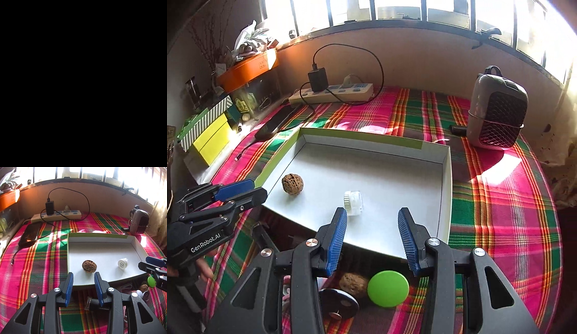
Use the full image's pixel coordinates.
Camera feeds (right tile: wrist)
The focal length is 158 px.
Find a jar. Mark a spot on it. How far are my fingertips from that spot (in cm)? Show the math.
Where the fingertips would meet: at (372, 215), depth ≈ 12.9 cm
Jar: at (354, 202), depth ≈ 15.9 cm
Ahead = object depth − fingertip depth = 15.9 − 12.9 = 3.0 cm
Right of the fingertips ≈ -1.9 cm
Down from the fingertips ≈ -0.5 cm
Straight-line distance = √(ahead² + right² + down²) = √(3.0² + (-1.9)² + (-0.5)²) = 3.6 cm
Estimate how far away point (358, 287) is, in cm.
10.4
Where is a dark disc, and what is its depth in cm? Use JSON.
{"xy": [338, 302], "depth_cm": 9.9}
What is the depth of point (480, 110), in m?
0.186
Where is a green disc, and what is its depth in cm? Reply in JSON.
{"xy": [387, 288], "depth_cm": 10.1}
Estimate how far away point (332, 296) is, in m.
0.099
